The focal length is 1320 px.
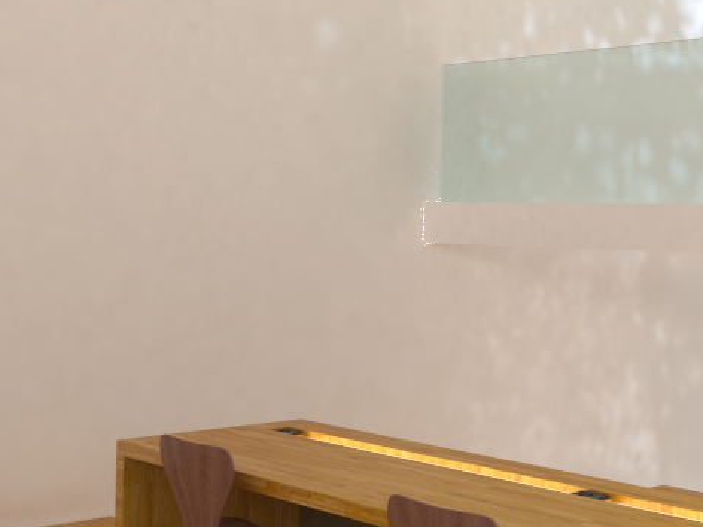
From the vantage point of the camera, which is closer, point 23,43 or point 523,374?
point 23,43

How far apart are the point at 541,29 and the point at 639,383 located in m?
2.42

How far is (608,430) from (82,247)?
381 centimetres

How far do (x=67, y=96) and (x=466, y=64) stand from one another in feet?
7.38

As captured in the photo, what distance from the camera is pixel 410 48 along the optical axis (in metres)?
7.16

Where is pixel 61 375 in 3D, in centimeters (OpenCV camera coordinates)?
(-126, 49, 597)

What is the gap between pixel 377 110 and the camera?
7034 millimetres

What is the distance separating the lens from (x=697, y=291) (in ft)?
29.1

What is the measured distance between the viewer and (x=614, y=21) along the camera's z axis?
822cm

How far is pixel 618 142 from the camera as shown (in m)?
6.32

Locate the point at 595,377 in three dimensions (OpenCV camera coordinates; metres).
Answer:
(1.53, 0.72, 8.22)

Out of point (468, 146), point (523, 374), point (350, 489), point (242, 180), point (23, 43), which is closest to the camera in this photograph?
point (350, 489)

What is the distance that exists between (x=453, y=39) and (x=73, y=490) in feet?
10.4

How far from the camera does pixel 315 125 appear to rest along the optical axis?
678 centimetres

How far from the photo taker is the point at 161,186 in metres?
6.25

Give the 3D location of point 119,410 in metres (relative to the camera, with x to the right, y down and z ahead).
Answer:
(-1.04, 0.66, 6.16)

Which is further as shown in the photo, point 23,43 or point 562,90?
point 562,90

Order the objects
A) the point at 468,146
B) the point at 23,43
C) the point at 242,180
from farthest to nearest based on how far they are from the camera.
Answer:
the point at 468,146, the point at 242,180, the point at 23,43

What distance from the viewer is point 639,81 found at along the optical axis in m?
6.21

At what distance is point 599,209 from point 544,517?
10.3ft

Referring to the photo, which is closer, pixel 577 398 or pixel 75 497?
pixel 75 497

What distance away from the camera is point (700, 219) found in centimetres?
581

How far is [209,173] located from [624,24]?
10.7ft
